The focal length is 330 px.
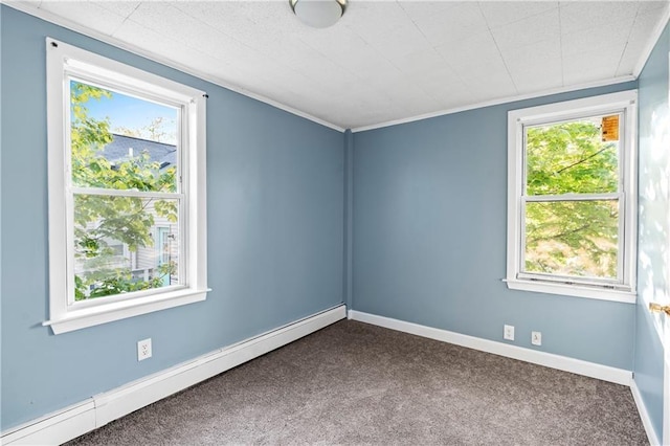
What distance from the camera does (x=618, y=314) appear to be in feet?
8.45

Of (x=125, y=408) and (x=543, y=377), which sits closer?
(x=125, y=408)

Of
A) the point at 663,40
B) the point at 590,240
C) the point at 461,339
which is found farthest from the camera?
the point at 461,339

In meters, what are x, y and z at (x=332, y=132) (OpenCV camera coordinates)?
(-0.03, -1.11, 3.98)

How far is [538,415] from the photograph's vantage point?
2170 millimetres

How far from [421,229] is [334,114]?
5.21ft

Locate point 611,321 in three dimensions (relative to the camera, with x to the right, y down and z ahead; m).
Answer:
(2.21, 0.79, 2.60)

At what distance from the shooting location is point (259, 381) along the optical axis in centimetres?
258

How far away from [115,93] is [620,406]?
4085mm

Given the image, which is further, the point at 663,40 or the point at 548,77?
the point at 548,77

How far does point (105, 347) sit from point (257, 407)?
3.47 feet

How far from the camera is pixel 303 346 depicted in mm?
3293

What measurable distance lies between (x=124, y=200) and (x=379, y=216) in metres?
2.62

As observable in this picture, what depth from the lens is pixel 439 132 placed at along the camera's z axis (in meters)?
3.46

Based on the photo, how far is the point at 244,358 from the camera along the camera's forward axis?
2881 millimetres

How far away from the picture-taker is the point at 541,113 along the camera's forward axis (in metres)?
2.88

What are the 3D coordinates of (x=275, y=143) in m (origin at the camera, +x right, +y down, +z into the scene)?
(-0.59, -0.78, 3.23)

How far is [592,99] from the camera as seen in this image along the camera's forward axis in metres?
2.66

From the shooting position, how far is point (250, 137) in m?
2.98

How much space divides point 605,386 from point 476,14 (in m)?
2.83

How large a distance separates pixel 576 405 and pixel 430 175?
7.52ft

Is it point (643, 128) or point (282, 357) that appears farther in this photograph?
point (282, 357)

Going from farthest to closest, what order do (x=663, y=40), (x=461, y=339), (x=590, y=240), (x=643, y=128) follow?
1. (x=461, y=339)
2. (x=590, y=240)
3. (x=643, y=128)
4. (x=663, y=40)
